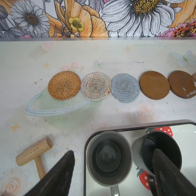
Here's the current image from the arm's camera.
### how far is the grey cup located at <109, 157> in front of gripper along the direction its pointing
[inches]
4.9 inches

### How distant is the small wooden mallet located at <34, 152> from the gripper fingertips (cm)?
26.9 centimetres

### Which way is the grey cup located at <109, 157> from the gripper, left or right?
Left

